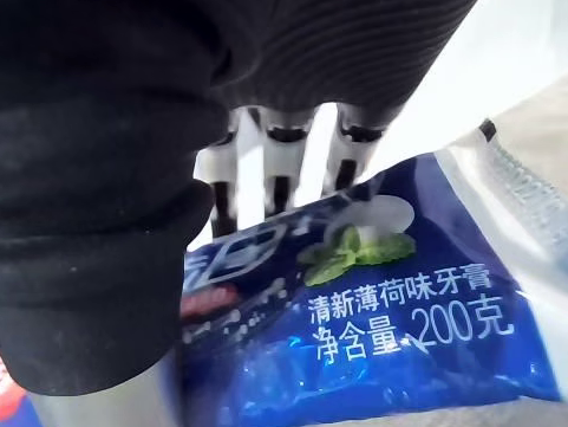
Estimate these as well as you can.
Prompt: Note to self: check how much farther the spot at (x=481, y=324) is from the camera than the spot at (x=76, y=279). Answer in millimeters. Digits only.
Response: 22

Prompt: what is distance between the spot at (x=295, y=20) and the spot at (x=206, y=143)
Answer in millimeters. Digits only.
Response: 23

Prompt: Measure the straight-line distance from the spot at (x=216, y=0) to the spot at (x=76, y=279). Answer in millimeters. Digits only.
Response: 37

Prompt: Find the real distance, not the image one, between the spot at (x=481, y=324) and the spot at (x=122, y=289). Answer in millimeters. Digits only.
Response: 60

Prompt: What's the camera's distance to the spot at (x=295, y=20), in millimeters? Digits only.
Response: 56

Prompt: Depth reading at the spot at (x=206, y=143), in millimeters? Digits only.
Response: 51

Prompt: Guess how far the spot at (x=122, y=289) is from the lens. Answer in millimeters. Digits only.
Response: 47

